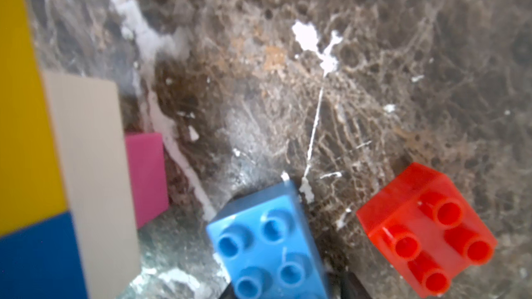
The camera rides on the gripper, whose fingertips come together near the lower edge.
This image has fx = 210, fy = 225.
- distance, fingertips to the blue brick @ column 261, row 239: 0.038 metres
